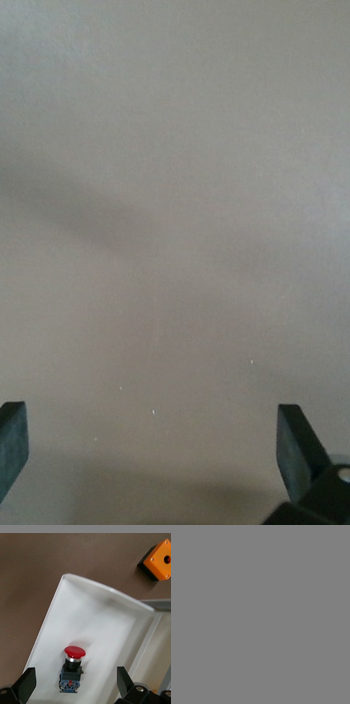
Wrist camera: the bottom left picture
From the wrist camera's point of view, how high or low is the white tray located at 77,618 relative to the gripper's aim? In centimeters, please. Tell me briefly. Moving 4.9 centimetres up aligns it.
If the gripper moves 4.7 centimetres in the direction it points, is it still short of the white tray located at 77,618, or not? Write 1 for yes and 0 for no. 1
